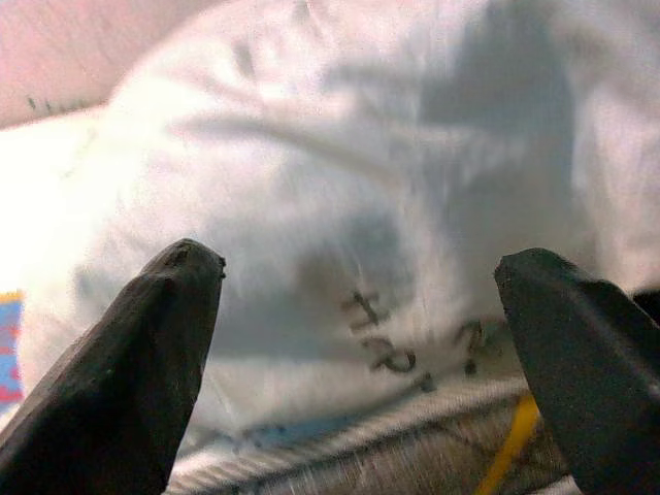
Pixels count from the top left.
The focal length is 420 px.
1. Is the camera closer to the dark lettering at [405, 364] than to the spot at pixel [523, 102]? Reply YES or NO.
NO.
